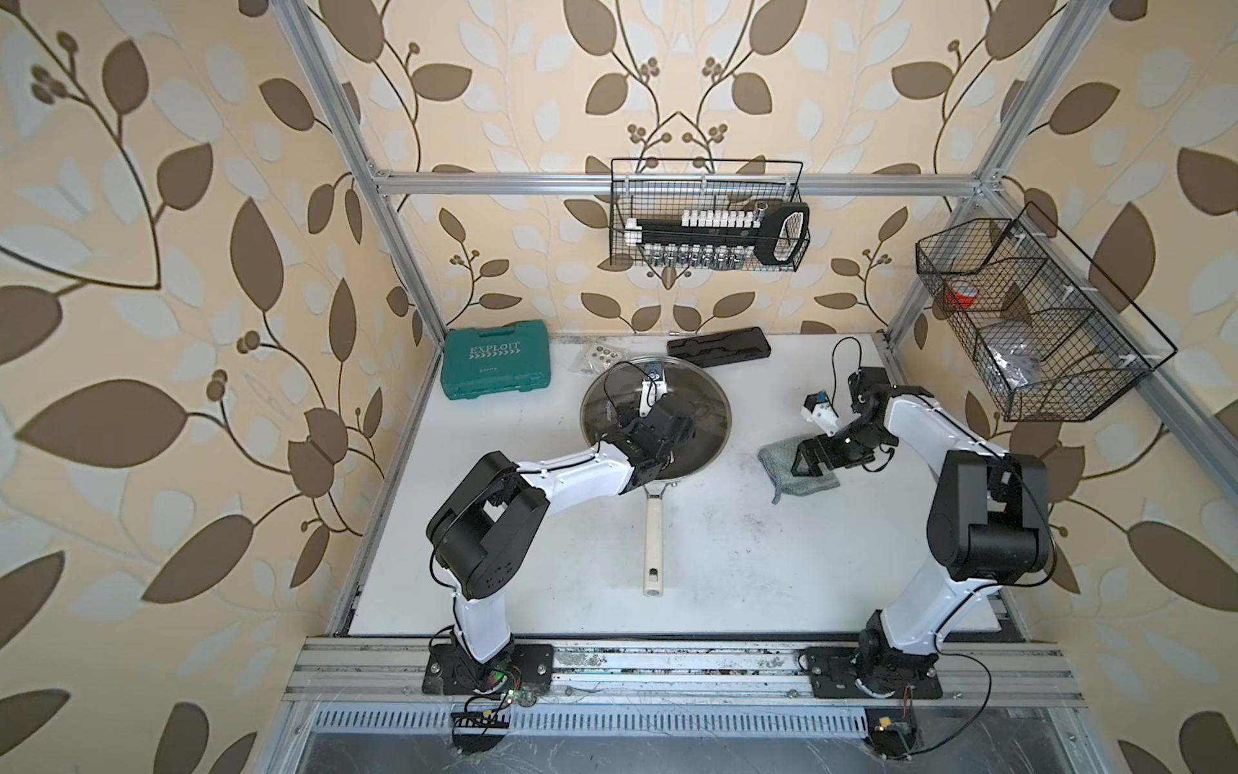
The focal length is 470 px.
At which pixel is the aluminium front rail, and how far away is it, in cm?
(330, 670), 76.5 cm
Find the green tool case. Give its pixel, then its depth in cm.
(515, 354), 112.5 cm
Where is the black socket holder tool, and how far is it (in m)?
(772, 233), 0.851 m
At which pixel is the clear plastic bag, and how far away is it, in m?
(1019, 363), 0.737 m
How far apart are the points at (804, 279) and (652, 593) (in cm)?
79.5
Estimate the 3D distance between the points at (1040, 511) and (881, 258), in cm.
75.7
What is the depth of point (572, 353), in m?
1.192
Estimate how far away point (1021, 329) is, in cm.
79.0
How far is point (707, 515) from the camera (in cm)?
92.3
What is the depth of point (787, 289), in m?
1.155
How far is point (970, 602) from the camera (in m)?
0.543
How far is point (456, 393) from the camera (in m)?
1.077
